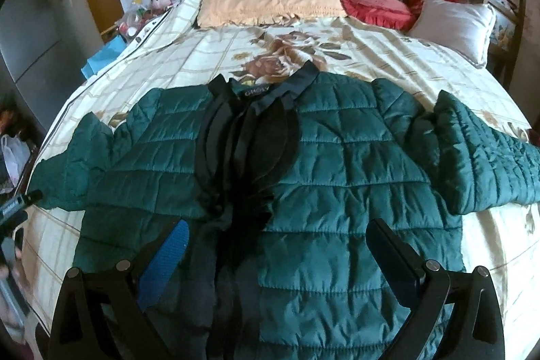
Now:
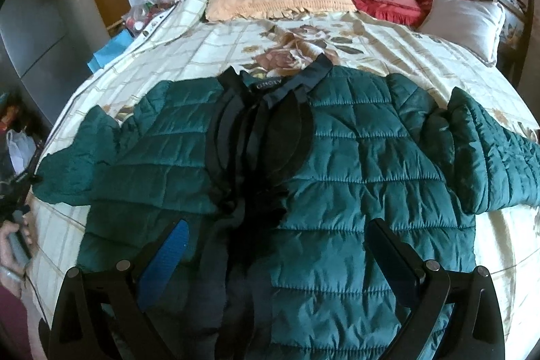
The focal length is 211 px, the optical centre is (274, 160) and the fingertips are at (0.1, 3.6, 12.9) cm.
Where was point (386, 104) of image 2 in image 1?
[371, 109]
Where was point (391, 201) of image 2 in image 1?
[375, 203]
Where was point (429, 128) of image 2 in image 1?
[414, 132]
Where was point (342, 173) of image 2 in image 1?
[326, 177]
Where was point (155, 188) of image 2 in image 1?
[147, 193]
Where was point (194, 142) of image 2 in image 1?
[184, 149]
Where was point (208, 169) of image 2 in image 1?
[197, 175]
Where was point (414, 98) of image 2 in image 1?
[400, 102]
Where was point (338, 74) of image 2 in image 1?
[324, 81]
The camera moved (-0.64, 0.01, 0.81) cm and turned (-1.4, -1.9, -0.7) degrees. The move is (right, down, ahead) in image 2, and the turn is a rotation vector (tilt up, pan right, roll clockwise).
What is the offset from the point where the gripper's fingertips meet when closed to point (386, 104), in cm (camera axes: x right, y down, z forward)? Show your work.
Match in image 1: (371, 109)
Lens distortion: too large to triangulate
Estimated depth ≈ 22.4 cm
Right of the camera ≈ 13.6 cm
Down from the camera ≈ -6.8 cm
From the fingertips = (right, down, depth) - fingertips = (13.6, -6.8, 22.4) - (0.1, 3.6, 12.9) = (13.5, -10.4, 9.5) cm
Between the fingers? no
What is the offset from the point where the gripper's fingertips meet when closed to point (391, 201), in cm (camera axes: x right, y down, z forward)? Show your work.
Match in image 1: (375, 203)
Lens distortion: too large to triangulate
Estimated depth ≈ 16.5 cm
Right of the camera ≈ 10.4 cm
Down from the camera ≈ 3.6 cm
From the fingertips = (right, down, depth) - fingertips = (10.4, 3.6, 16.5) - (0.1, 3.6, 12.9) = (10.3, 0.0, 3.6) cm
Between the fingers? no
